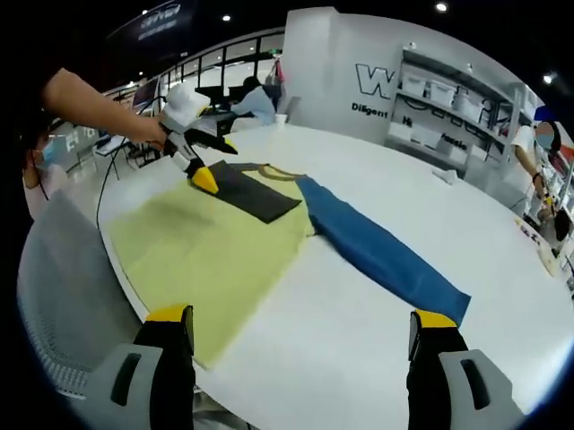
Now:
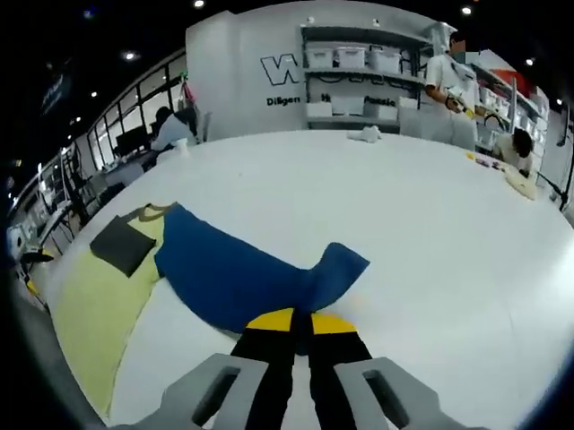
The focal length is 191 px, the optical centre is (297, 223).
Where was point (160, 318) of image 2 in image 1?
[322, 269]
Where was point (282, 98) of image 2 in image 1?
[367, 108]
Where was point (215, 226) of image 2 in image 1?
[356, 209]
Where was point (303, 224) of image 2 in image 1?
[420, 232]
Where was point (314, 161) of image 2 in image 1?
[414, 185]
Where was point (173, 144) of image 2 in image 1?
[254, 114]
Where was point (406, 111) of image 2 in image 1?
[475, 160]
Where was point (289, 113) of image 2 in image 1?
[370, 124]
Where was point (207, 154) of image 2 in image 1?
[311, 139]
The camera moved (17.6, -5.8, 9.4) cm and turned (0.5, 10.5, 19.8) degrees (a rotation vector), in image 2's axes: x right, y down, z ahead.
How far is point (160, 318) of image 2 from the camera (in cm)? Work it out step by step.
Same point in image 1: (322, 269)
Lens distortion: too large to triangulate
Estimated depth ≈ 16.4 cm
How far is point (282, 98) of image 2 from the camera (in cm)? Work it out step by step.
Same point in image 1: (367, 108)
Lens distortion: too large to triangulate
Estimated depth ≈ 217.5 cm
